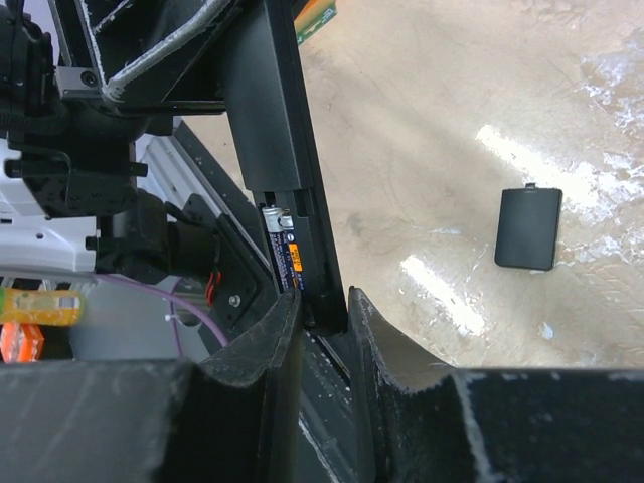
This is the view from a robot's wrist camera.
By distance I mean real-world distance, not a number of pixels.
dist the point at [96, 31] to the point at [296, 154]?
0.091 metres
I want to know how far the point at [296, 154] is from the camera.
0.117 metres
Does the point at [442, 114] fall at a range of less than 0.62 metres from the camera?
yep
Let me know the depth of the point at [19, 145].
0.229 metres
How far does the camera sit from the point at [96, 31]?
0.139 metres
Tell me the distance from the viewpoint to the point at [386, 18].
0.385 metres
